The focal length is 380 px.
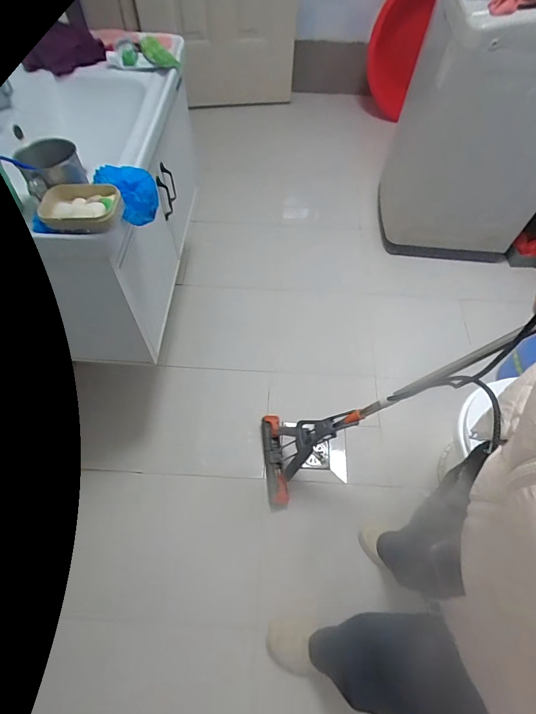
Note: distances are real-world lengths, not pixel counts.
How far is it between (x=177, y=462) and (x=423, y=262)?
1.296m

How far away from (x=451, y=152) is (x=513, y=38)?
32.2 cm

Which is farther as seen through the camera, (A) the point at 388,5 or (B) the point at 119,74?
(A) the point at 388,5

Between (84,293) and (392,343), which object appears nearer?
(84,293)

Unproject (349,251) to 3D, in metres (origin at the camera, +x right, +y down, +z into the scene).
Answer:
(0.366, -0.473, 1.707)

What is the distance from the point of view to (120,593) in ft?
3.483

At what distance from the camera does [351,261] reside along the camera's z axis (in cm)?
169.2

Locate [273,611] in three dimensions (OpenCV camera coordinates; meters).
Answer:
(0.015, 0.697, 1.045)

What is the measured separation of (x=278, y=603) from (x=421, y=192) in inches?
57.66

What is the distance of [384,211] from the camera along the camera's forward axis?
59.42 inches

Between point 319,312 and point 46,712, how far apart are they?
1.484 meters

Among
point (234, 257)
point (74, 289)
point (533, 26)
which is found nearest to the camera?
point (74, 289)

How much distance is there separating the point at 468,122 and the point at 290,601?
1.527 meters

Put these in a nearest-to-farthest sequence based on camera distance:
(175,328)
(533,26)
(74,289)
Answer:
(74,289), (533,26), (175,328)

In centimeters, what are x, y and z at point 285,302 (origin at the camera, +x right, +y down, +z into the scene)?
(7.7, -23.6, 164.5)

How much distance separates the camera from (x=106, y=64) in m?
1.033

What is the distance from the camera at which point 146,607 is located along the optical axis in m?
1.046

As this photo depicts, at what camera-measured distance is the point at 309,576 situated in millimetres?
1092

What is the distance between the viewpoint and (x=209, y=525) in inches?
45.48

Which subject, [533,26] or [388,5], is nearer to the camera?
[533,26]

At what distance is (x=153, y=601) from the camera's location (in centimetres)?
105.4

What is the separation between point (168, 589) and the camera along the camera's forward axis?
1.075 meters

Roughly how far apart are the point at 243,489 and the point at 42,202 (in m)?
0.927
